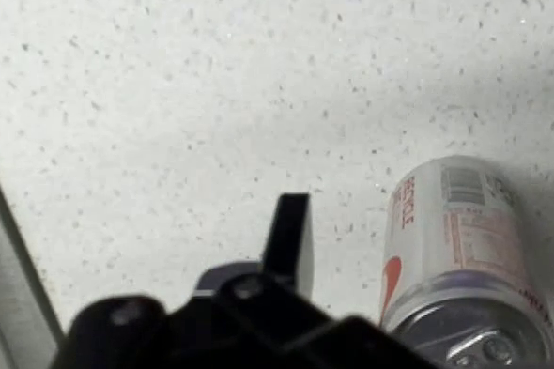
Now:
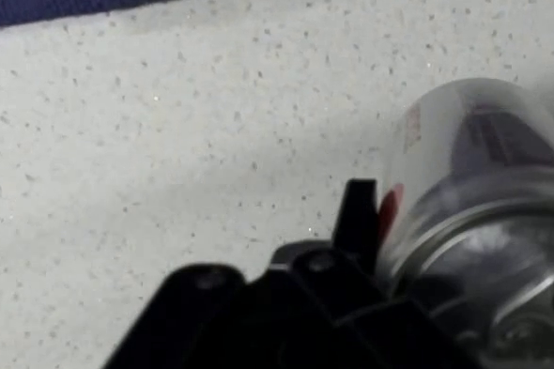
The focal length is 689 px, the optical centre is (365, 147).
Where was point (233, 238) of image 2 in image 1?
[296, 186]
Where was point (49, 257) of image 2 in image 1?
[110, 189]
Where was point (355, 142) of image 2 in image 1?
[434, 97]
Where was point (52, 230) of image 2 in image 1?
[114, 162]
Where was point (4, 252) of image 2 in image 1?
[66, 179]
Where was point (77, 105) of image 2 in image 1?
[148, 36]
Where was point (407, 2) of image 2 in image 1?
out of view
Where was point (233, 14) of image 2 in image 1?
out of view
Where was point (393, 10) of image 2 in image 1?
out of view
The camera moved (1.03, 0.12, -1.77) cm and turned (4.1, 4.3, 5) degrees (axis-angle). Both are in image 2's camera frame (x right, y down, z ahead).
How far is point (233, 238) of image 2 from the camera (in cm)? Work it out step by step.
Same point in image 1: (296, 186)
Lens distortion: small
With the camera's turn undone = (296, 186) rotated by (-4.1, -4.3, -5) degrees = (249, 245)
Shift in x = 249 - 233 = 16 px
Pixels from centre = 249 - 365 = -116 px
Depth = (focal length × move right - pixels from centre × move ahead) / shift = (689 × 1.03 - (-116) × (-1.77)) / 16 = (709.67 - 205.32) / 16 = 504.35 / 16 = 31.5 cm
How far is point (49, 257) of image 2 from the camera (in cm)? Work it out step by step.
Same point in image 1: (110, 189)
Lens distortion: small
With the camera's turn undone = (110, 189) rotated by (-4.1, -4.3, -5) degrees = (54, 266)
Shift in y = 266 - 257 = 9 px, too small to triangulate
Depth ≈ 32.4 cm
